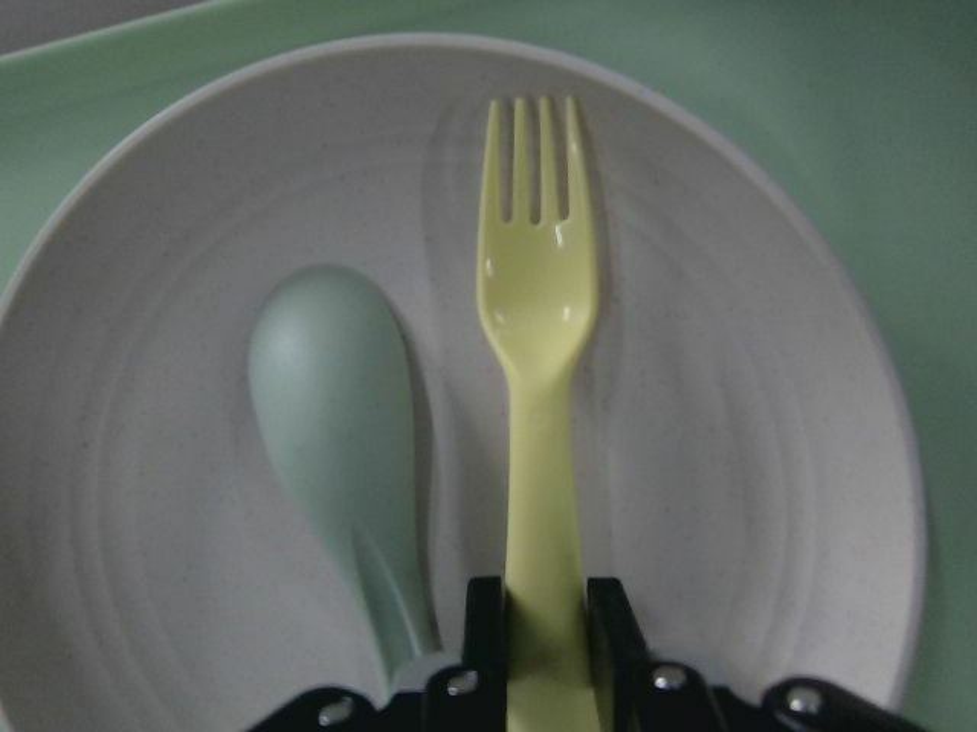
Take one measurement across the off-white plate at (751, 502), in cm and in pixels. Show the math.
True span ≈ 12.4 cm
Opposite edges: (436, 37), (461, 610)
Span in pixels = √((461 − 436)² + (610 − 37)²) = 574 px
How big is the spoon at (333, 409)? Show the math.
True span ≈ 8.0 cm
Opposite edges: (313, 267), (362, 613)
Span in pixels = √((362 − 313)² + (613 − 267)²) = 349 px
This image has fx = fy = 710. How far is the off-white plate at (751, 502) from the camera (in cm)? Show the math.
Distance from the camera = focal length × true span ÷ span in pixels = 710 × 12.4 ÷ 574 = 15.3 cm
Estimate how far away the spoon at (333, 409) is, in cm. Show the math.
Distance from the camera = focal length × true span ÷ span in pixels = 710 × 8.0 ÷ 349 = 16.3 cm
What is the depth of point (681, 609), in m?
0.159
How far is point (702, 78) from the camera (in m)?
0.160
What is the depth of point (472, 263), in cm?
16.2
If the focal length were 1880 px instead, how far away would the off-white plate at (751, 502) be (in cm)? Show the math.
Distance from the camera = focal length × true span ÷ span in pixels = 1880 × 12.4 ÷ 574 = 40.6 cm
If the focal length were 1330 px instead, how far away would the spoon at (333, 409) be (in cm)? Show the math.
Distance from the camera = focal length × true span ÷ span in pixels = 1330 × 8.0 ÷ 349 = 30.5 cm
